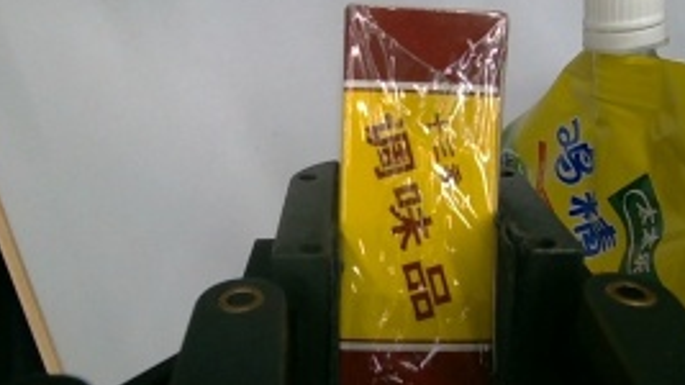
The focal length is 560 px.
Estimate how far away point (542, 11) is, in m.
0.359
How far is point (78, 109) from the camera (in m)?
0.321
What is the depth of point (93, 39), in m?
0.329
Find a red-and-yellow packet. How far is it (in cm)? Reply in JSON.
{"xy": [419, 173], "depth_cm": 8.5}
